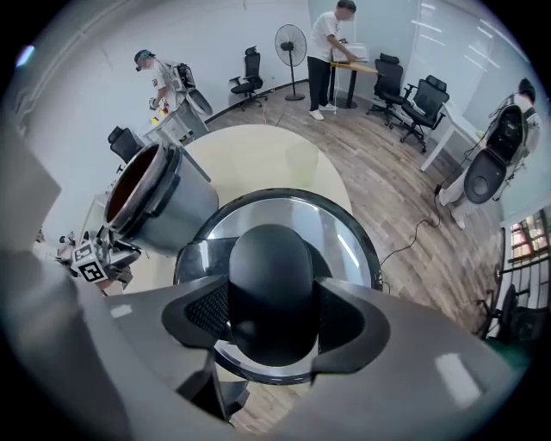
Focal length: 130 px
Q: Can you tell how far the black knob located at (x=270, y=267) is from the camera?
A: 8.1 cm
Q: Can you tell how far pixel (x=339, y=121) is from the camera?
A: 160.0 cm
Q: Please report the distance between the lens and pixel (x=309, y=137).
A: 152.6 cm
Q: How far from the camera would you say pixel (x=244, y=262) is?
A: 8.5 cm
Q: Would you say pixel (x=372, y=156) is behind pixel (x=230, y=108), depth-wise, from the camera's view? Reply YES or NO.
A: NO
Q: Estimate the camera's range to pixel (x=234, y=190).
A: 40.0 cm
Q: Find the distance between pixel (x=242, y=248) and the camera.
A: 8.8 cm
